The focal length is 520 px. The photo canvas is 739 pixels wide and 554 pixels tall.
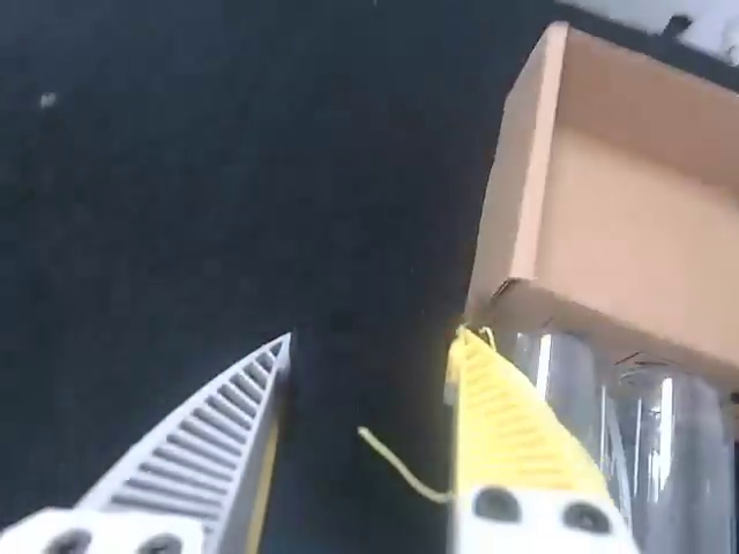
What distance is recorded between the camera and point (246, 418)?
3.91 inches

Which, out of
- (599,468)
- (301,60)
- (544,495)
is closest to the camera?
(544,495)

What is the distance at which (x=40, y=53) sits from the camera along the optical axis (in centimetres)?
25.3

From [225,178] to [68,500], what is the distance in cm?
13.6

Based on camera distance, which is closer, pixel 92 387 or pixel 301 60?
pixel 92 387

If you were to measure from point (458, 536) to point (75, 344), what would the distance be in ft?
0.512

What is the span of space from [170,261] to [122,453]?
7.3 centimetres

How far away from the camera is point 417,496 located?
0.584ft

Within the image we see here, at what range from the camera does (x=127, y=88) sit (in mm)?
251

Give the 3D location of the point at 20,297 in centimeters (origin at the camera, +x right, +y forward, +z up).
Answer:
(-12.0, 18.8, -1.0)

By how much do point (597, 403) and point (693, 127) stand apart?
0.558 feet

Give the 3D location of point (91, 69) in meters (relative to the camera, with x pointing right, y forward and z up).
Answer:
(-0.127, 0.253, 0.096)

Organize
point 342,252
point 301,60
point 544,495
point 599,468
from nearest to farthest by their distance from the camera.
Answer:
point 544,495 → point 599,468 → point 342,252 → point 301,60

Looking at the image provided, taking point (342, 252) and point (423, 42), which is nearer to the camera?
point (342, 252)

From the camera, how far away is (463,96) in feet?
0.962

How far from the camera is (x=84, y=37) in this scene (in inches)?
10.40

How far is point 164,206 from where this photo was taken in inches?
8.66

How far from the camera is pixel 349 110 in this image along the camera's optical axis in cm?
27.1

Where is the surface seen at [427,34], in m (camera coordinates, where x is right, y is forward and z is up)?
(0.043, 0.320, 0.143)

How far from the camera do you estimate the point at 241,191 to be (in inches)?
9.10

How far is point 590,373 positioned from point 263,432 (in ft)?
0.406

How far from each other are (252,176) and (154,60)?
8.7 cm

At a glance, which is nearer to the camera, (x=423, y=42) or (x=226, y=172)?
(x=226, y=172)
